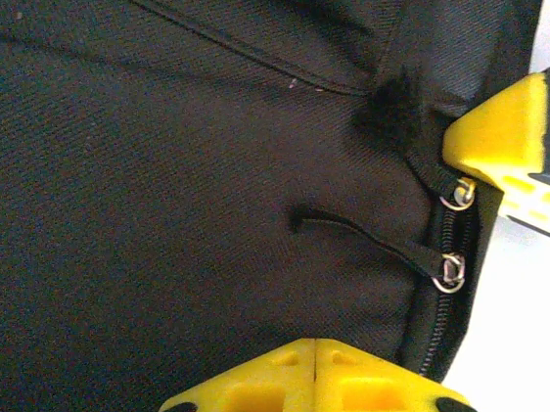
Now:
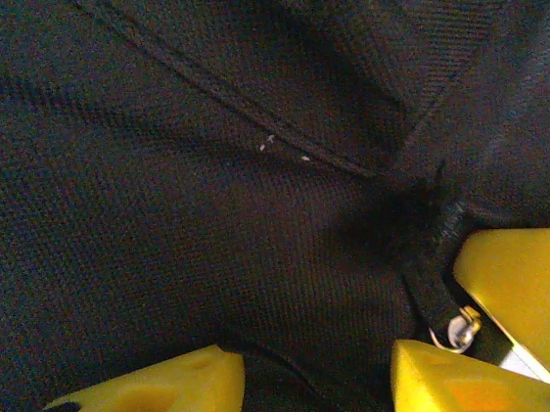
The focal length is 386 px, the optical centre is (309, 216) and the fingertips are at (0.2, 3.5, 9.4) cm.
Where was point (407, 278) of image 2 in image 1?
[412, 164]
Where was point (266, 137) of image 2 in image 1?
[291, 80]
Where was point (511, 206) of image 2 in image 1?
[461, 99]
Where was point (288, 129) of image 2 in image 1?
[303, 72]
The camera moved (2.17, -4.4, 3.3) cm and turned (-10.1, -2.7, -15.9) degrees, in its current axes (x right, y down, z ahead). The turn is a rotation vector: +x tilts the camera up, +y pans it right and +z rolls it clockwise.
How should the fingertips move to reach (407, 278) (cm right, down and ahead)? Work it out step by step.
In image 1: (412, 164)
Lens distortion: small
Corrected for the turn = (412, 164) rotated by (10.1, 2.7, 15.9) degrees = (456, 127)
Disparity in y = 127 − 278 = -151 px
Pixels from centre = 127 − 216 = -89 px
Depth = (focal length × move down − pixels from centre × move ahead) ÷ disparity = (386 × (-4.4) − (-89) × 3.3) ÷ (-151) = (-1698.4 − (-293.7)) ÷ (-151) = -1404.7 ÷ (-151) = 9.3 cm
Right of the camera = (x − centre x) × depth ÷ focal length = (407 − 309) × 9.3 ÷ 386 = 2.4 cm
Down from the camera = (y − centre y) × depth ÷ focal length = (278 − 216) × 9.3 ÷ 386 = 1.5 cm
Offset = (right, down, depth) − fingertips = (2.4, 1.5, 9.3) − (0.2, 3.5, 9.4) = (2.2, -2.0, -0.1) cm
Between the fingers? maybe
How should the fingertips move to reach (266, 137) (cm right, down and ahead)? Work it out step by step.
In image 1: (291, 80)
Lens distortion: small
Corrected for the turn = (291, 80) rotated by (10.1, 2.7, 15.9) degrees = (359, 1)
Disparity in y = 1 − 137 = -136 px
Pixels from centre = 1 − 216 = -215 px
Depth = (focal length × move down − pixels from centre × move ahead) ÷ disparity = (386 × (-4.4) − (-215) × 3.3) ÷ (-136) = (-1698.4 − (-709.5)) ÷ (-136) = -988.9 ÷ (-136) = 7.3 cm
Right of the camera = (x − centre x) × depth ÷ focal length = (266 − 309) × 7.3 ÷ 386 = -0.8 cm
Down from the camera = (y − centre y) × depth ÷ focal length = (137 − 216) × 7.3 ÷ 386 = -1.5 cm
Offset = (right, down, depth) − fingertips = (-0.8, -1.5, 7.3) − (0.2, 3.5, 9.4) = (-1.0, -5.0, -2.1) cm
Between the fingers? no
